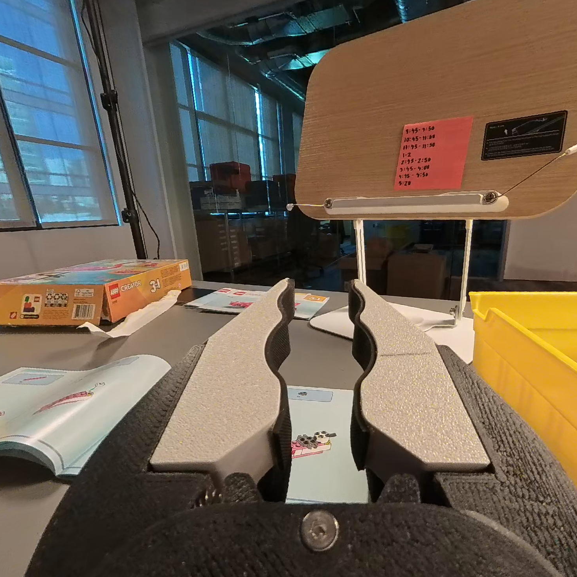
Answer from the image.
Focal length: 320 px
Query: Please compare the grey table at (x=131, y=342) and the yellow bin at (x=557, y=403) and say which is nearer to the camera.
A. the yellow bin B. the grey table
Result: A. the yellow bin
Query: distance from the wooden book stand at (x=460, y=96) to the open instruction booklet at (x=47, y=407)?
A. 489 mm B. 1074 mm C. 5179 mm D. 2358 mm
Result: A. 489 mm
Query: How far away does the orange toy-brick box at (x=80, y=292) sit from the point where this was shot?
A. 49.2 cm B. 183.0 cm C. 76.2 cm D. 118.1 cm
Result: A. 49.2 cm
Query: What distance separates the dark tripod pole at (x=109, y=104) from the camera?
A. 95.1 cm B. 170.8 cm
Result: A. 95.1 cm
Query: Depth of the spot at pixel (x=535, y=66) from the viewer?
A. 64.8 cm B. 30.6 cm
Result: B. 30.6 cm
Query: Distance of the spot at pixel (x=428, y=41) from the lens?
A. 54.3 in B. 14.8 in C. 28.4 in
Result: B. 14.8 in
